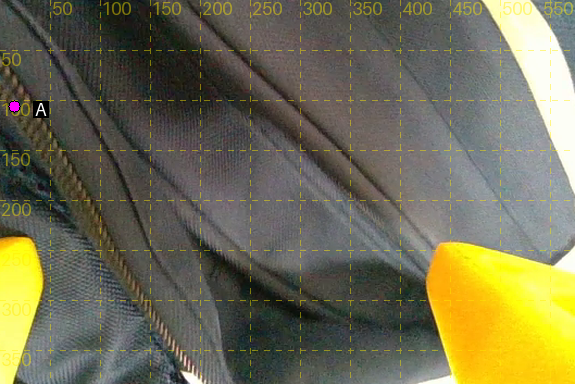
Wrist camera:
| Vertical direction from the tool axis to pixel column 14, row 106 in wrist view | Up. |
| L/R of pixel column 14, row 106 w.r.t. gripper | Left. |
